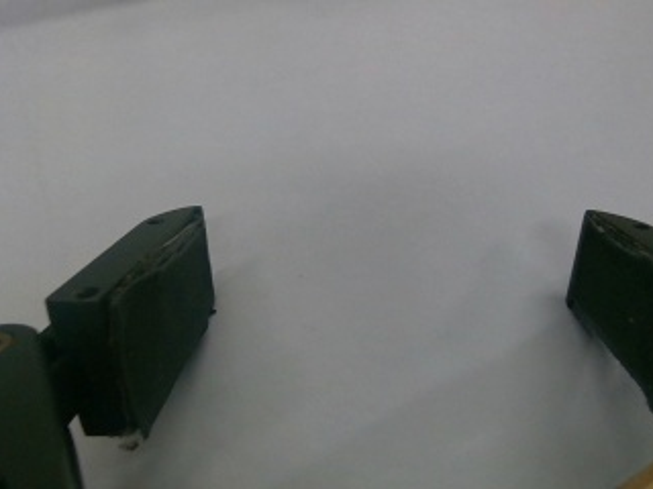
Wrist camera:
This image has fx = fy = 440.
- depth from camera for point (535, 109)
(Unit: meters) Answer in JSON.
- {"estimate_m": 0.140}
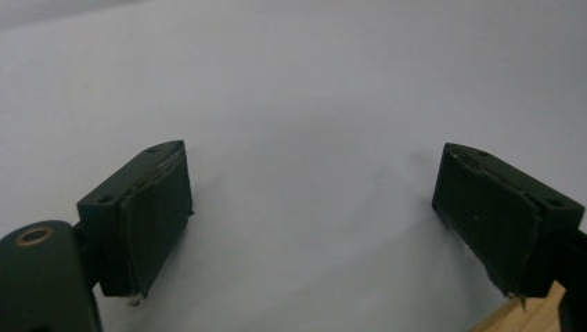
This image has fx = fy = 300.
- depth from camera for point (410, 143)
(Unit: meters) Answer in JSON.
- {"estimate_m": 0.123}
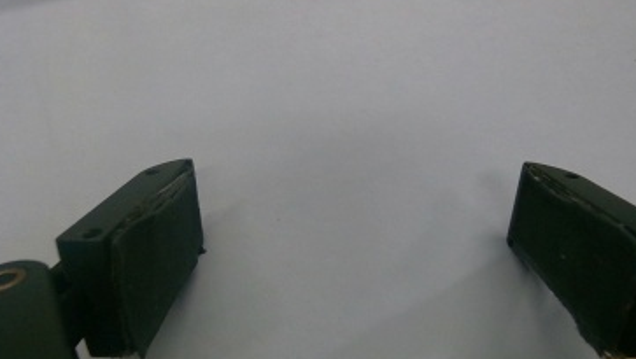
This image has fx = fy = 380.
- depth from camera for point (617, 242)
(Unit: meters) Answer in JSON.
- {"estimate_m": 0.063}
